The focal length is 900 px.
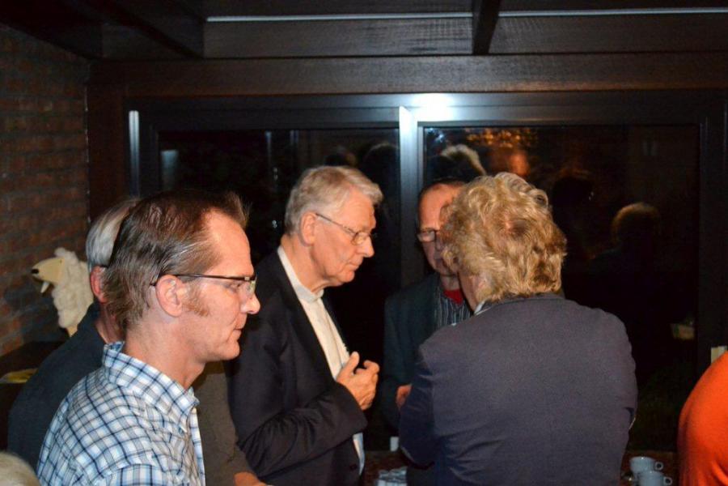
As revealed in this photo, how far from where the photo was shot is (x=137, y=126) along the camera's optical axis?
162 inches

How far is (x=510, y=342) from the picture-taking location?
187 cm

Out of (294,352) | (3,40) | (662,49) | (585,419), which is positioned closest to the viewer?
(585,419)

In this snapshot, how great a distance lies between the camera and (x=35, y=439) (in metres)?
1.82

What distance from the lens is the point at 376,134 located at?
4.15 m

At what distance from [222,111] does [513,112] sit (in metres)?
1.31

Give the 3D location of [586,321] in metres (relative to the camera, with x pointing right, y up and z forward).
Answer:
(0.47, -0.17, 1.93)

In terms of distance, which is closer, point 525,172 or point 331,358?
point 331,358

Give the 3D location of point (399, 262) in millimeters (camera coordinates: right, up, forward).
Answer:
(166, -91, 4160)

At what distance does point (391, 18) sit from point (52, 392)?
2550 millimetres

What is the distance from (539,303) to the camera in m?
1.95

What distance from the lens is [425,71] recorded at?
13.1ft

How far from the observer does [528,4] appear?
3.59 metres

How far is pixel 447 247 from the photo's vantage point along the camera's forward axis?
84.7 inches

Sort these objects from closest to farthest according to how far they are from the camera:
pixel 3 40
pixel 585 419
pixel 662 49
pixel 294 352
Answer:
1. pixel 585 419
2. pixel 294 352
3. pixel 3 40
4. pixel 662 49

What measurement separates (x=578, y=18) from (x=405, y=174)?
3.29ft

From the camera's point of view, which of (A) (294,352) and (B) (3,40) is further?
(B) (3,40)

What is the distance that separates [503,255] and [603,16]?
2230 millimetres

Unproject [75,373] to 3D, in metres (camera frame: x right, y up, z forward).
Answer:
(-0.60, -0.27, 1.89)

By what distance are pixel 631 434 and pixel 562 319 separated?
106 inches

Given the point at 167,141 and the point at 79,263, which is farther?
the point at 167,141

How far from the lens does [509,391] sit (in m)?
1.85

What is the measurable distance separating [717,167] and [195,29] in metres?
2.35
